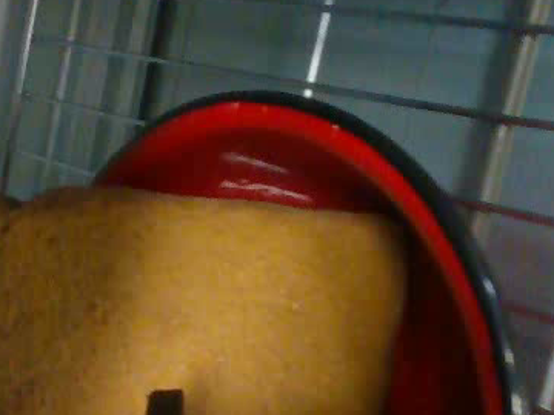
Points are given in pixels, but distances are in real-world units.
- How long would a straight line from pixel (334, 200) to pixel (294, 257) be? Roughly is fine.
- It comes to 2 cm.
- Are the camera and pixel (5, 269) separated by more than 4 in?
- yes
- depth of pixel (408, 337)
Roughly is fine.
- Estimated at 25 cm.
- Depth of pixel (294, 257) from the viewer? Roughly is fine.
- Somewhere near 24 cm.
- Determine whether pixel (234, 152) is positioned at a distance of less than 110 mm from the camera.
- no
